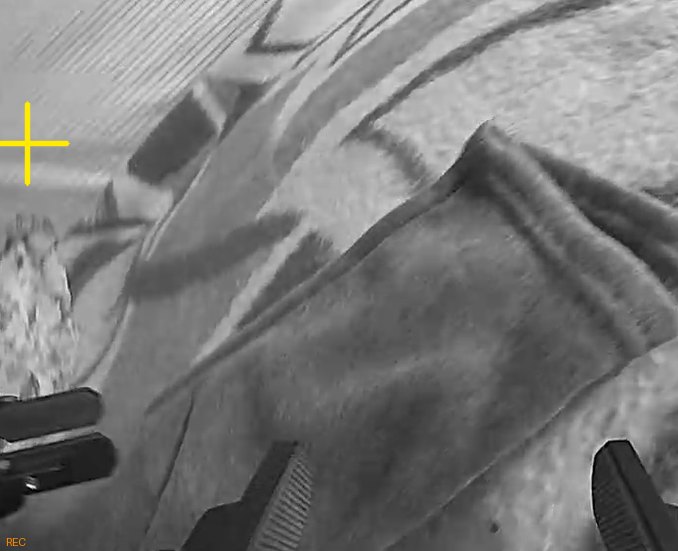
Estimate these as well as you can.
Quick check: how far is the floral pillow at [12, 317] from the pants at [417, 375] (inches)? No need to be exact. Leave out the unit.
26
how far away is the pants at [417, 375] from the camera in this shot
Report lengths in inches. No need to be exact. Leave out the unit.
7
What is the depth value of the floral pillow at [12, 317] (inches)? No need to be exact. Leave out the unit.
26
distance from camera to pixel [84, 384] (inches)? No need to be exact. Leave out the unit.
22
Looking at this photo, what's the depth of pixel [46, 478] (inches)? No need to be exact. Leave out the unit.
8
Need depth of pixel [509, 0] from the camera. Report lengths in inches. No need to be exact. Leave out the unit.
13
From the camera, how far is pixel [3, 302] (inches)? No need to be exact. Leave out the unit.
27
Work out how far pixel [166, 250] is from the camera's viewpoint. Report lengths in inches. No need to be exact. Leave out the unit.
21
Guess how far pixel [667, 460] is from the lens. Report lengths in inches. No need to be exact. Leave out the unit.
5
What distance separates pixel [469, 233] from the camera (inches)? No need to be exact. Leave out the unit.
8
